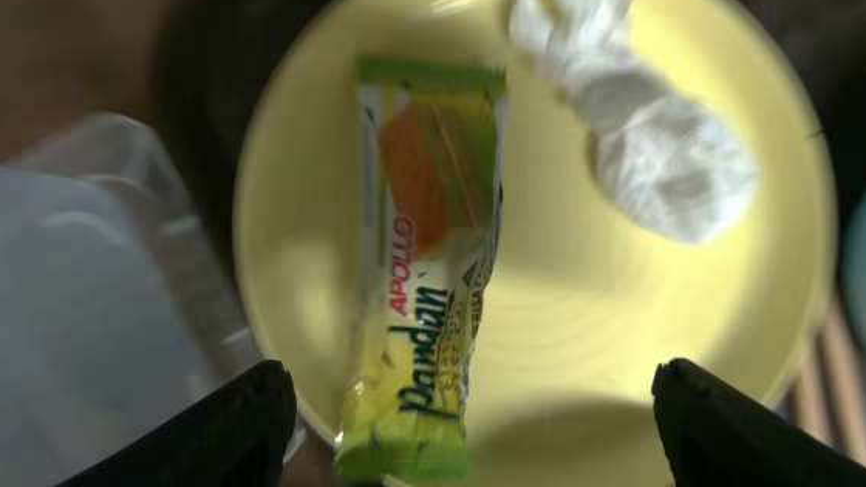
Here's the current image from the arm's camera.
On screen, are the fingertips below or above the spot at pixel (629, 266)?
Below.
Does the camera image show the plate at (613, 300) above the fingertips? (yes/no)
Yes.
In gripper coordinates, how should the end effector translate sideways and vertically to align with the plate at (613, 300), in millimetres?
right 50, down 33
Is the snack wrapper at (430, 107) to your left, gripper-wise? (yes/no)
Yes.
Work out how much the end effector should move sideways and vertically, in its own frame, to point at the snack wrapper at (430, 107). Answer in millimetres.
left 13, up 28
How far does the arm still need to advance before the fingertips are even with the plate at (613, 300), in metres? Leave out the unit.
0.072
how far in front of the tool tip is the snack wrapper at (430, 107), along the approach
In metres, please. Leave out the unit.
0.097
